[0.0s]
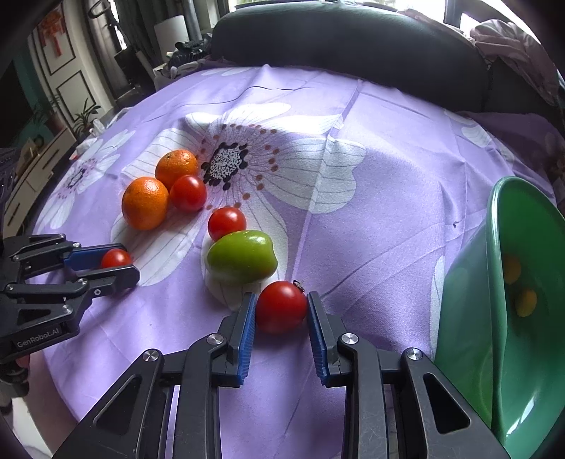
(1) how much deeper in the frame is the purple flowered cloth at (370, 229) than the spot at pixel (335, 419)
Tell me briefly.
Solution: 4.6 cm more distance.
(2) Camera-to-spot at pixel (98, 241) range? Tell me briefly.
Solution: 14.4 cm, roughly.
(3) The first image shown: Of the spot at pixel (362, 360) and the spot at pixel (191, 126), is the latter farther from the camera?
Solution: yes
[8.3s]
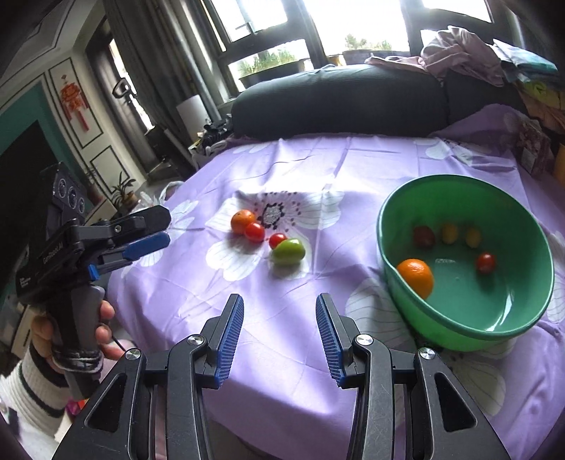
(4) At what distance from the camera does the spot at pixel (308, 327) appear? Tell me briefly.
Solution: Approximately 20.1 cm.
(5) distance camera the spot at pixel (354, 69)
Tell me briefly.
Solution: The camera is 47.7 cm from the spot at pixel (354, 69).
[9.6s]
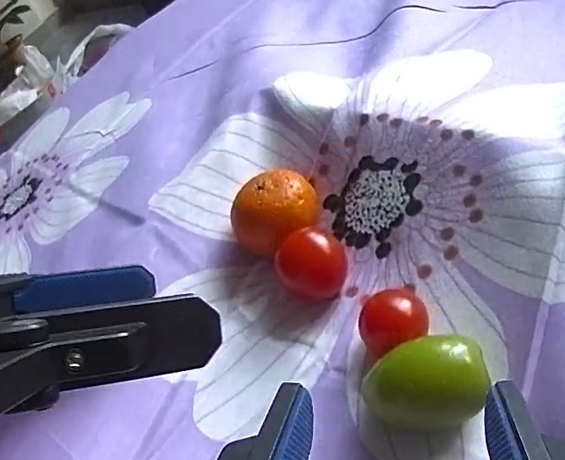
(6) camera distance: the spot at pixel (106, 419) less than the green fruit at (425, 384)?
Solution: no
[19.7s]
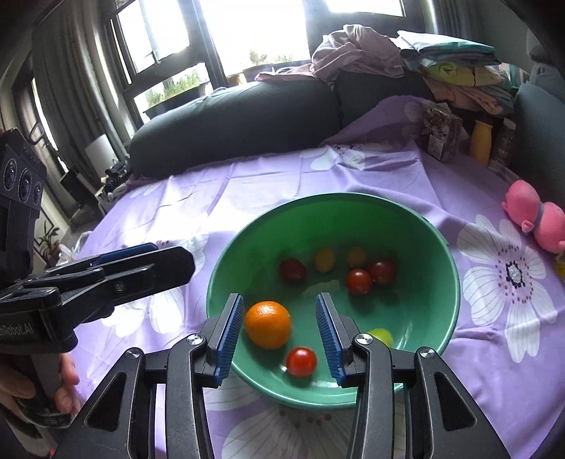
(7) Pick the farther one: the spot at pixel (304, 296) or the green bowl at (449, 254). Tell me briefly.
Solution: The spot at pixel (304, 296) sits farther back.
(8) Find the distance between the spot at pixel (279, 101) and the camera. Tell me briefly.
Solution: It's 49.3 cm away.
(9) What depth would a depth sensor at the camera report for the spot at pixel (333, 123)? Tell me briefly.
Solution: Its depth is about 50.4 cm.
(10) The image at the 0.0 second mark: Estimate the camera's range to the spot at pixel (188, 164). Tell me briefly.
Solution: Roughly 17.0 cm from the viewpoint.
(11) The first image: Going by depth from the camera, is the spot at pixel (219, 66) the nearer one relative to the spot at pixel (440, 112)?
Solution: no
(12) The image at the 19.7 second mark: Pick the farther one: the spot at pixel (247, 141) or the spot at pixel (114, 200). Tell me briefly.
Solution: The farther one is the spot at pixel (114, 200).
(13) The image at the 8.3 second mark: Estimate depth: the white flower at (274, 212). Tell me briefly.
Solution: I'd estimate 35.0 cm.
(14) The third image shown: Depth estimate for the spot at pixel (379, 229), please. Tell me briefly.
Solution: I'd say 23.3 cm.
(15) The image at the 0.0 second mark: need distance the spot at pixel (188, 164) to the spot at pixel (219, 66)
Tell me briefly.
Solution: About 50.9 cm apart.
